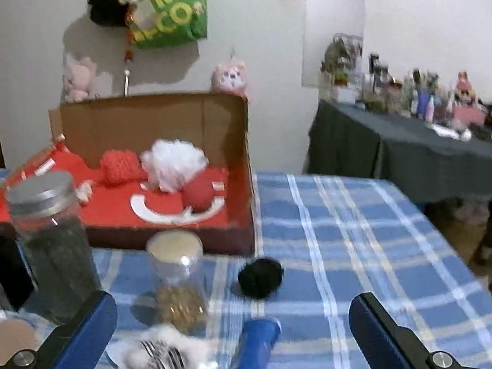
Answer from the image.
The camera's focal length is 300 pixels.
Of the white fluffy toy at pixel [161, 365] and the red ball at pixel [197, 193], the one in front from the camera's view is the white fluffy toy.
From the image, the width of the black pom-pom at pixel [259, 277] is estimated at 0.04 m.
